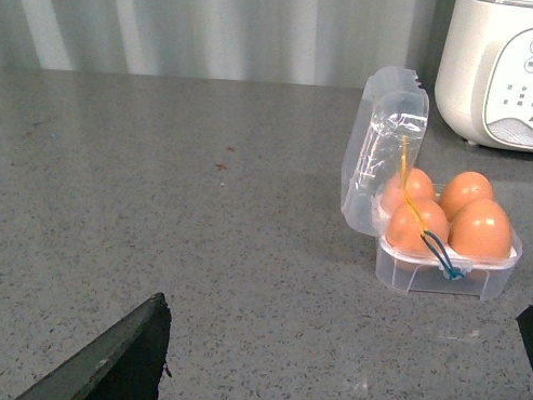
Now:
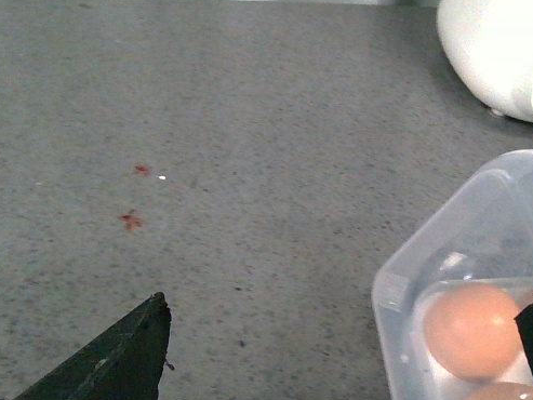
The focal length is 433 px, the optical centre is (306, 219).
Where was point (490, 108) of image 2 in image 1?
[466, 140]
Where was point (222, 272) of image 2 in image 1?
[269, 189]
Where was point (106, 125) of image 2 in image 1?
[211, 130]
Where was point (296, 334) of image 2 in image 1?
[308, 215]
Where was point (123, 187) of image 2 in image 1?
[218, 154]
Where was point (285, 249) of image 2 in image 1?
[309, 185]
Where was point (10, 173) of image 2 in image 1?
[155, 143]
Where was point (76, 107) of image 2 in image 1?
[195, 122]
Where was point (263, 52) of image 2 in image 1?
[315, 107]
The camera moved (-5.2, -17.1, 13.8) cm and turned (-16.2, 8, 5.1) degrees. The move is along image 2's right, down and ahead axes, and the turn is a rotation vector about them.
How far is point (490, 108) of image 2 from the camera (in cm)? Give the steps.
In image 1: (466, 140)
Lens distortion: small
Corrected for the turn = (466, 140) rotated by (16.2, -8, -5.1) degrees = (399, -3)
Shift in y = -3 - 108 = -111 px
Pixels from centre = -3 - 219 = -222 px
Depth = (focal length * move down - pixels from centre * move ahead) / shift = (433 * (-17.1) - (-222) * 13.8) / (-111) = (-7404.3 - (-3063.6)) / (-111) = -4340.7 / (-111) = 39.1 cm
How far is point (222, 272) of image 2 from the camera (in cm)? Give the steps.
In image 1: (269, 189)
Lens distortion: small
Corrected for the turn = (269, 189) rotated by (16.2, -8, -5.1) degrees = (194, 64)
Shift in y = 64 - 272 = -208 px
Pixels from centre = 64 - 219 = -155 px
Depth = (focal length * move down - pixels from centre * move ahead) / shift = (433 * (-17.1) - (-155) * 13.8) / (-208) = (-7404.3 - (-2139)) / (-208) = -5265.3 / (-208) = 25.3 cm
